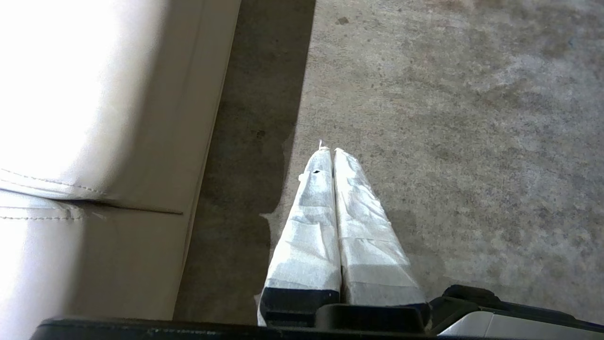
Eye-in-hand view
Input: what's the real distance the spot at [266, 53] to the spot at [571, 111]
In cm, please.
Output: 70.9cm
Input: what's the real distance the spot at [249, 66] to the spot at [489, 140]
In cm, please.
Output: 55.5cm
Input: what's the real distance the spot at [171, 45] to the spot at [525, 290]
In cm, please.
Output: 76.6cm
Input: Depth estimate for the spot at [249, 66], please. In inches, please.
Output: 26.7in
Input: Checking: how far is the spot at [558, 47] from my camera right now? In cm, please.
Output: 72.2cm
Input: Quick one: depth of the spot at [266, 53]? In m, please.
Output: 0.687m
